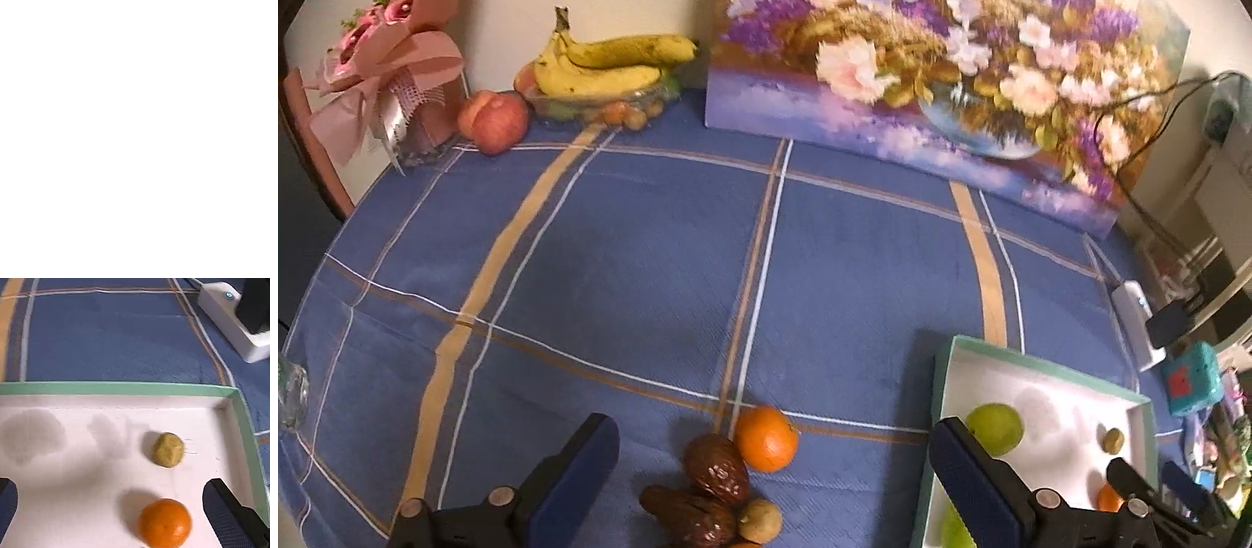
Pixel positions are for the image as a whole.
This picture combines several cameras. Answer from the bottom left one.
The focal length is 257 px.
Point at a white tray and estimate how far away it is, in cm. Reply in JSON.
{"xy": [75, 387], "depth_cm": 19.9}
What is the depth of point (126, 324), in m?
0.27
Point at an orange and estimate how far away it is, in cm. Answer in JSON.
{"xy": [165, 523], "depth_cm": 14.1}
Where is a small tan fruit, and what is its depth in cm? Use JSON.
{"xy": [168, 449], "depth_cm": 17.7}
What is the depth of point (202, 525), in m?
0.17
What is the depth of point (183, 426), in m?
0.21
